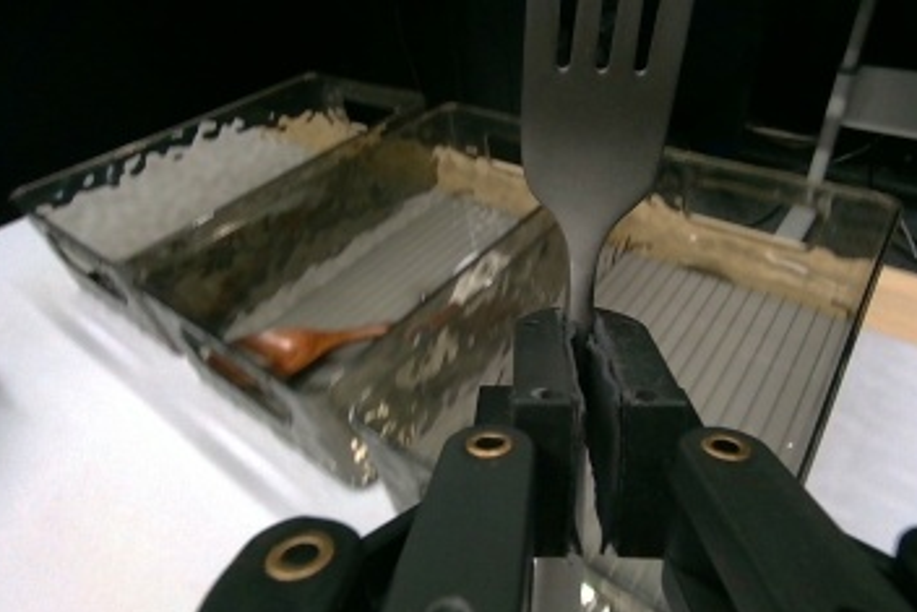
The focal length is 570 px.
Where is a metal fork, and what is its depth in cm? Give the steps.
Position in the image: (597, 110)
Edge pixels: (524, 161), (654, 167)
Apparent span = sqrt((654 - 524)^2 + (167 - 161)^2) = 130 px
Physical span: about 2.1 cm
Depth = focal length * physical span / apparent span = 570 * 2.1 / 130 = 9.2 cm
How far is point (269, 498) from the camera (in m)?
0.278
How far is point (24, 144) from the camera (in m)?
0.892
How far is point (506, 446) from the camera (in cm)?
7.0
